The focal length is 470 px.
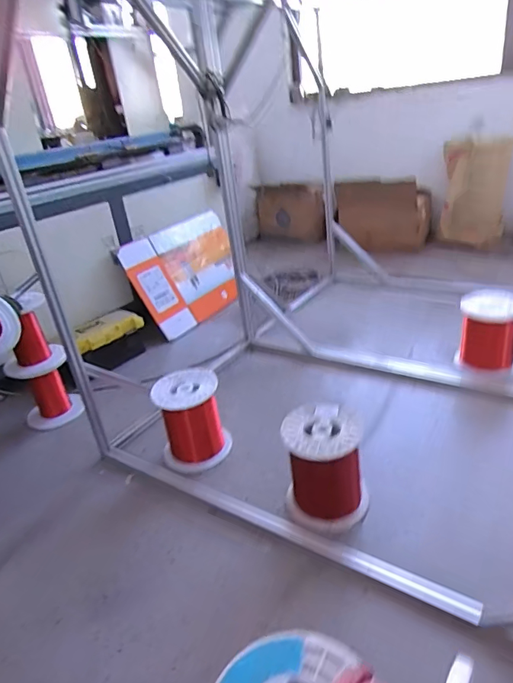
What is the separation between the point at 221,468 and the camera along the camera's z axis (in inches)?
53.60

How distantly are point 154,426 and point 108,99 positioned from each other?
1.64m

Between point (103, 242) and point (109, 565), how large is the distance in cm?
134.3

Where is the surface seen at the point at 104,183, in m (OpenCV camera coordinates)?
(-0.635, -0.662, 1.956)

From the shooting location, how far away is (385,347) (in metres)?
1.86

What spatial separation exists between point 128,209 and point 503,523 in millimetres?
1846

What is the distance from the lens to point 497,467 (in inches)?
53.74

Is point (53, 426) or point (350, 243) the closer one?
point (53, 426)

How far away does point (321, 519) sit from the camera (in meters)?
1.13

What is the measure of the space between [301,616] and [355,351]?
1086 mm

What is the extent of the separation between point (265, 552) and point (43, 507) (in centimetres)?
62.1

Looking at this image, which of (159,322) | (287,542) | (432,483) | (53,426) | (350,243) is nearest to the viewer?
(287,542)

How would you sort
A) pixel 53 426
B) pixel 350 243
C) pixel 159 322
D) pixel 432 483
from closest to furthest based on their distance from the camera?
pixel 432 483
pixel 53 426
pixel 159 322
pixel 350 243

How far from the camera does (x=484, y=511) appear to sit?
1.22 meters

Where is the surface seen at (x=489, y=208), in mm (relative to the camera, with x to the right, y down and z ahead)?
(1255, -716, 2521)

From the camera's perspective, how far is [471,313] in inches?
62.86

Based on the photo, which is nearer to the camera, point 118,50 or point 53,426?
point 53,426

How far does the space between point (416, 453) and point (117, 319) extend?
4.109ft

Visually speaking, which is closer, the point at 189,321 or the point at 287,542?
the point at 287,542

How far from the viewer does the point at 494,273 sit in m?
2.60

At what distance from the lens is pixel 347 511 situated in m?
1.15

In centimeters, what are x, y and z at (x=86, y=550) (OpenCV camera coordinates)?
(-41.9, 51.4, 115.3)

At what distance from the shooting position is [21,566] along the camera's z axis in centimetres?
111.0
